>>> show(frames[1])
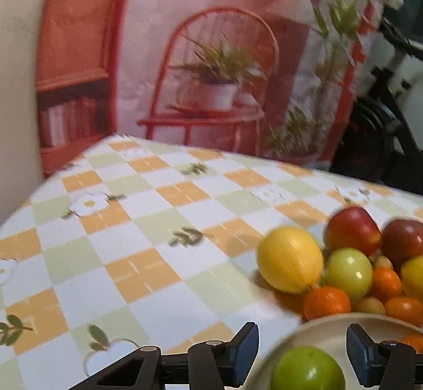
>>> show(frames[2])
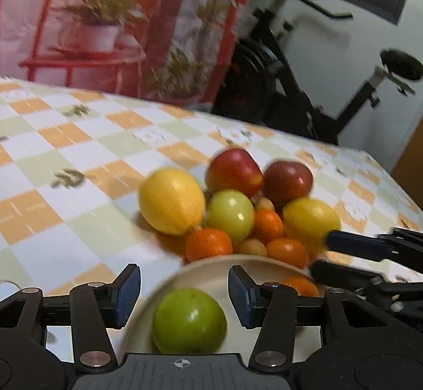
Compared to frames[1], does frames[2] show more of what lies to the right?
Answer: yes
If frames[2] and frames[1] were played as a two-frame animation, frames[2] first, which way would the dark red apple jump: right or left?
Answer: right
